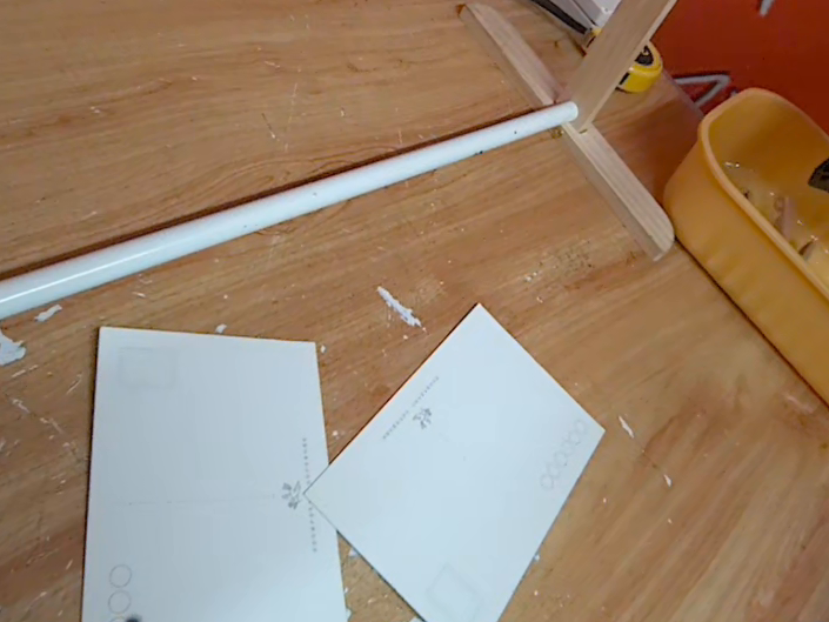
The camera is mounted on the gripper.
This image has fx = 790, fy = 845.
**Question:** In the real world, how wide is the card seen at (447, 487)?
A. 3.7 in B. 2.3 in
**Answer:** A

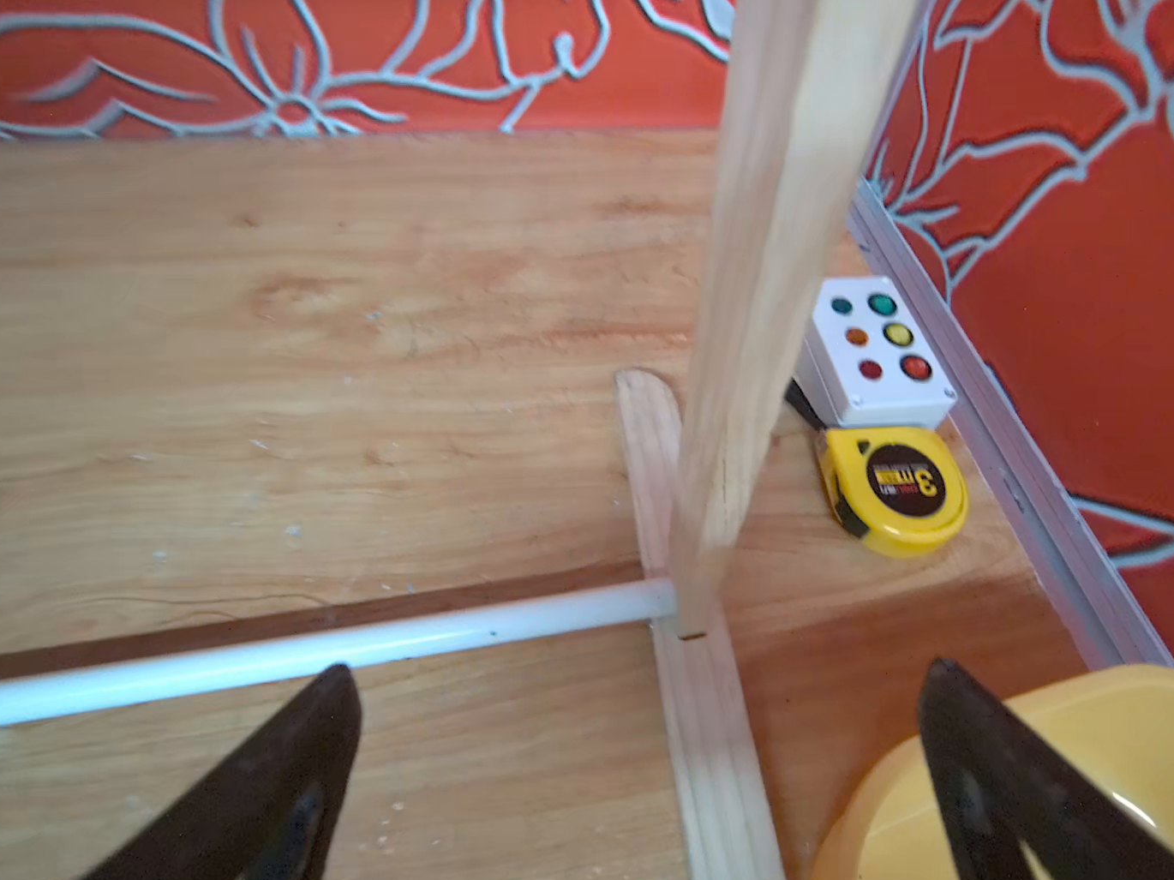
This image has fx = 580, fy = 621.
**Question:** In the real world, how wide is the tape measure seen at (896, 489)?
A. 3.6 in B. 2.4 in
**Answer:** B

